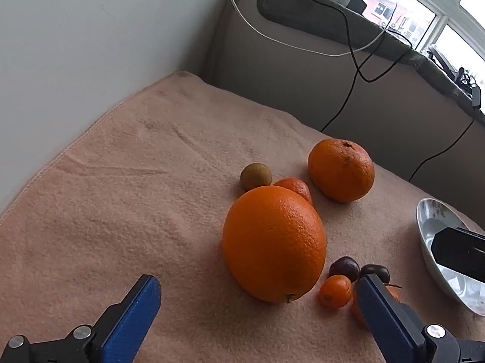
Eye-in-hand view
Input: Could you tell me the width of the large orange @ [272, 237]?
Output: approximately 62 millimeters
